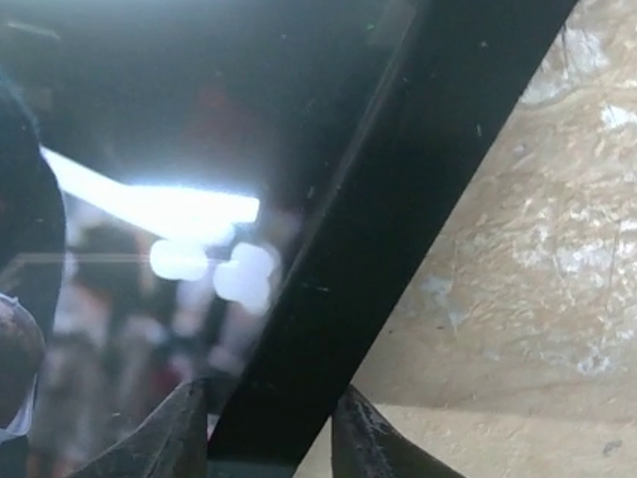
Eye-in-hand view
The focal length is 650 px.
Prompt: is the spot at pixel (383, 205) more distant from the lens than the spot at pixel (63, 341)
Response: no

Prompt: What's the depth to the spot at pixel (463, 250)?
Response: It's roughly 13.5cm from the lens.

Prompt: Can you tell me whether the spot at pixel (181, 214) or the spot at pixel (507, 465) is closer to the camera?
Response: Looks like the spot at pixel (181, 214).

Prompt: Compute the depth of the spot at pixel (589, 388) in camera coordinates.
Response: Looks like 14.3cm.

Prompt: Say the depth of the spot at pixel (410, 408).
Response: About 15.2cm from the camera.

